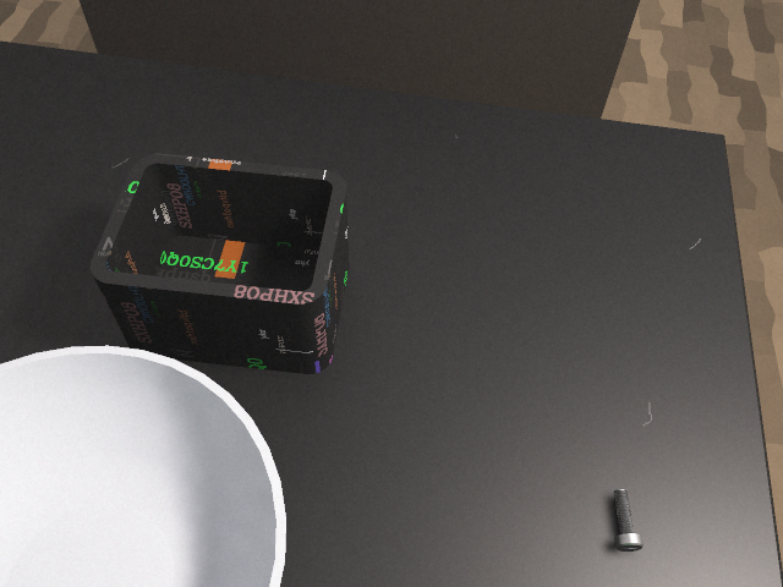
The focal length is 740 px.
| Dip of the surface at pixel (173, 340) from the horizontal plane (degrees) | 90 |
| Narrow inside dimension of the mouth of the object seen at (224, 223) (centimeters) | 5.5 |
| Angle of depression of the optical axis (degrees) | 55 |
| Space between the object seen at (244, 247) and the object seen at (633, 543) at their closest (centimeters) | 12.1 |
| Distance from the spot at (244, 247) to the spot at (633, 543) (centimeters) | 20.1 |
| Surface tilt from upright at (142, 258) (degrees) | 0 |
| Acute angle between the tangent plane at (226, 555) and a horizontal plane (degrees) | 43 |
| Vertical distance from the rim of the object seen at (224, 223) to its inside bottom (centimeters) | 4.6 |
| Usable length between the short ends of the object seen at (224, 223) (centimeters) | 7.6 |
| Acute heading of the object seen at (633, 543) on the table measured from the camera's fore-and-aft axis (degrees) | 1 |
